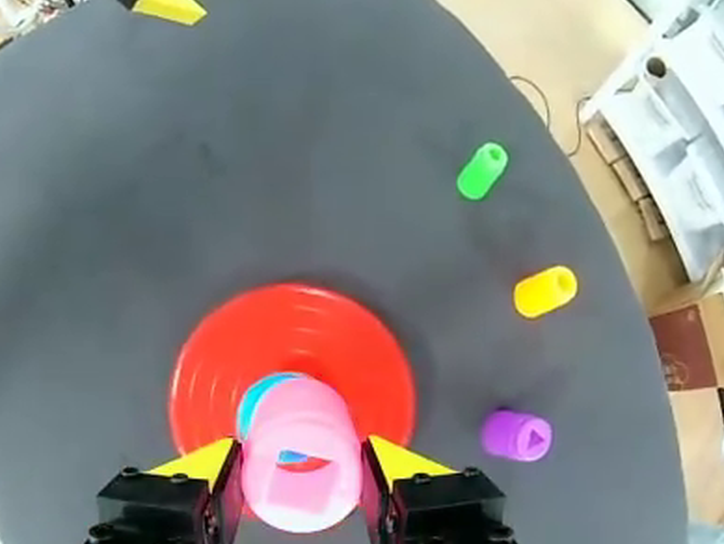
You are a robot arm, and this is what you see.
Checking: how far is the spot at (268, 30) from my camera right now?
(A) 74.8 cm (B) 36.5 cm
B
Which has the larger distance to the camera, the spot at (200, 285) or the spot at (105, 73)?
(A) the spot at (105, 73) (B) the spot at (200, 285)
A
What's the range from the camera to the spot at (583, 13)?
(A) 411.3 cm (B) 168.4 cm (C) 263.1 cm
B
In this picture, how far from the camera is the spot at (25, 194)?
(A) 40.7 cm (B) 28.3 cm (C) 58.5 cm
B
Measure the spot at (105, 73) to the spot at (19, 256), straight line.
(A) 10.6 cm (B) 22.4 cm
B
